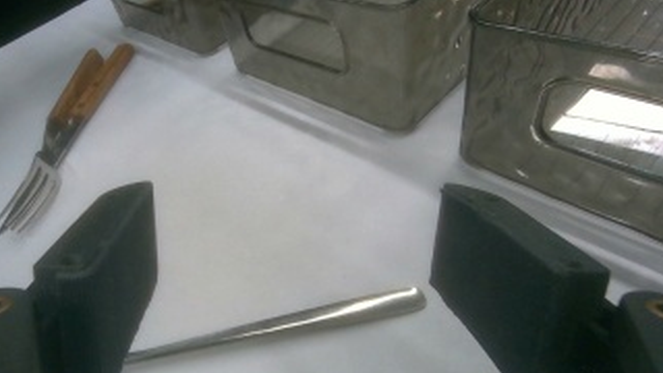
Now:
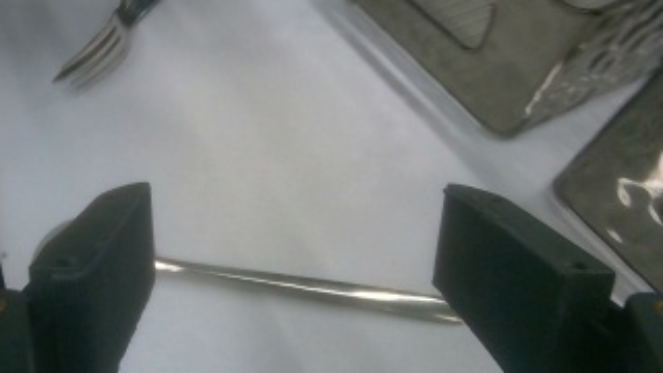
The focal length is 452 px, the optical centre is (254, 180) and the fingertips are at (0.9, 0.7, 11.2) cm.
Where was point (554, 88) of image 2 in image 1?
[427, 76]
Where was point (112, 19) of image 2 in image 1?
[36, 161]
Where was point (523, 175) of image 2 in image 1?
[434, 156]
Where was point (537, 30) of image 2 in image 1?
[379, 34]
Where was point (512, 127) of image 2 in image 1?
[409, 120]
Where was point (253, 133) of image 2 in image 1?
[187, 212]
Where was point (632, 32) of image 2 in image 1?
[460, 9]
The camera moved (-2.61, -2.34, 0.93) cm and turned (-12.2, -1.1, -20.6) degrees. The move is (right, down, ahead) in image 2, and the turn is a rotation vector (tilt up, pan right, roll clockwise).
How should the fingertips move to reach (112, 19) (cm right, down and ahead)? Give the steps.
Same point in image 1: (36, 161)
Lens distortion: small
Without the rotation = (36, 161) rotated by (12.2, 1.1, 20.6) degrees = (75, -14)
Disparity in x = 75 - 112 = -37 px
Pixels from centre = 75 - 254 = -179 px
Depth = (focal length * move right - pixels from centre * move ahead) / disparity = (452 * (-2.61) - (-179) * 0.93) / (-37) = (-1179.72 - (-166.47)) / (-37) = -1013.25 / (-37) = 27.4 cm
Right of the camera = (x - centre x) * depth / focal length = (112 - 254) * 27.4 / 452 = -8.6 cm
Down from the camera = (y - centre y) * depth / focal length = (19 - 180) * 27.4 / 452 = -9.8 cm
Offset = (right, down, depth) - fingertips = (-8.6, -9.8, 27.4) - (0.9, 0.7, 11.2) = (-9.5, -10.5, 16.2) cm
Between the fingers? no
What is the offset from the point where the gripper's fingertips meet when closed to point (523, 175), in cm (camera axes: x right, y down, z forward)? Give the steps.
Same point in image 1: (434, 156)
Lens distortion: small
Without the rotation = (434, 156) rotated by (12.2, 1.1, 20.6) degrees = (462, 128)
Disparity in x = 462 - 523 = -61 px
Pixels from centre = 462 - 254 = 208 px
Depth = (focal length * move right - pixels from centre * move ahead) / disparity = (452 * (-2.61) - 208 * 0.93) / (-61) = (-1179.72 - 193.44) / (-61) = -1373.16 / (-61) = 22.5 cm
Right of the camera = (x - centre x) * depth / focal length = (523 - 254) * 22.5 / 452 = 13.4 cm
Down from the camera = (y - centre y) * depth / focal length = (175 - 180) * 22.5 / 452 = -0.2 cm
Offset = (right, down, depth) - fingertips = (13.4, -0.2, 22.5) - (0.9, 0.7, 11.2) = (12.5, -0.9, 11.3) cm
Between the fingers? no
